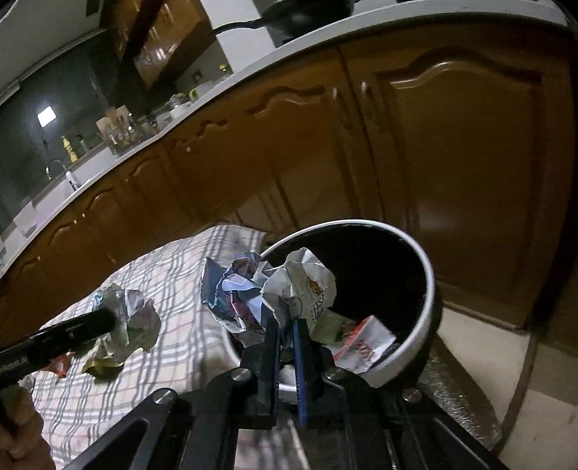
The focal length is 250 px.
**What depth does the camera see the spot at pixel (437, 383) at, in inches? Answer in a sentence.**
Relative to the camera, the spot at pixel (437, 383) sits at a depth of 13.2 inches.

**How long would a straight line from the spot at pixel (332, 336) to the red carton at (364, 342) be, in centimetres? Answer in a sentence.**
distance from the spot at pixel (332, 336) to the red carton at (364, 342) is roughly 6.1 centimetres

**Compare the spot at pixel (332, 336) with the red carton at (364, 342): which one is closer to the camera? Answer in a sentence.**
Of the red carton at (364, 342) and the spot at pixel (332, 336), the one nearer the lens is the red carton at (364, 342).

